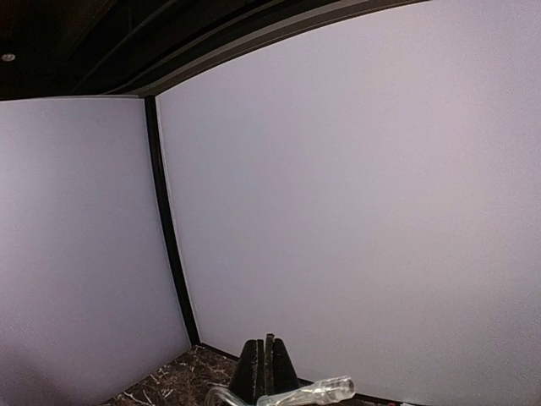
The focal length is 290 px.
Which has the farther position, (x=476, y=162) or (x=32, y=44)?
(x=32, y=44)

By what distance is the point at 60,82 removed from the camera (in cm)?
300.3

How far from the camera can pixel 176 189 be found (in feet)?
3.104

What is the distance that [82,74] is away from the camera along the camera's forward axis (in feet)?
9.895

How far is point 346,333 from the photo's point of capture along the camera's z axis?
668 mm

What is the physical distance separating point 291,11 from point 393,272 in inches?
88.60

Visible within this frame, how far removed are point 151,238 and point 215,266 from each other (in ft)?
0.833

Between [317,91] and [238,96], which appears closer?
[317,91]

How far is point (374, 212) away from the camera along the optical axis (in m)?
0.579

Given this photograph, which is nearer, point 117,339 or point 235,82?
point 235,82

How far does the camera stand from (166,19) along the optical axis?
2.587 m

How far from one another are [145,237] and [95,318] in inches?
12.80

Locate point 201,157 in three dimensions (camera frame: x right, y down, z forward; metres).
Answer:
(-0.182, -0.137, 0.846)

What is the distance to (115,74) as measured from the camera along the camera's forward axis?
10.654 feet

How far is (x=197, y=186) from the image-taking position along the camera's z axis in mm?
878

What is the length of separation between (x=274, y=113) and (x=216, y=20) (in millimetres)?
2152

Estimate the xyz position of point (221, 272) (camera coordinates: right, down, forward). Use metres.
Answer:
(-0.128, 0.217, 0.888)
